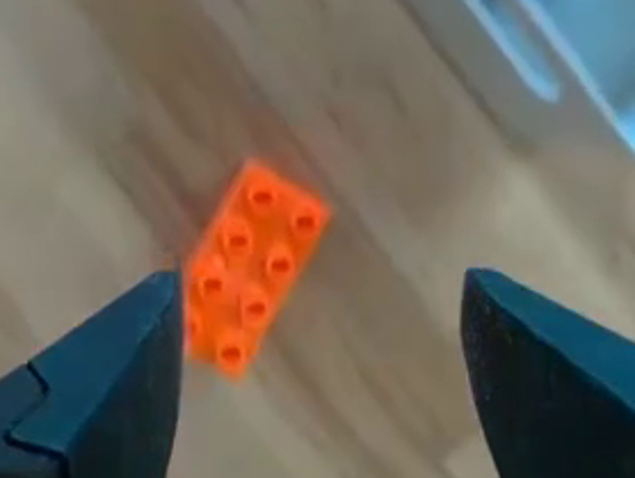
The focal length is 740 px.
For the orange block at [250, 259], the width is 32 millimetres.
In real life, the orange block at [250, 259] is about 64 millimetres long.
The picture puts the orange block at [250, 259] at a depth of 239 millimetres.
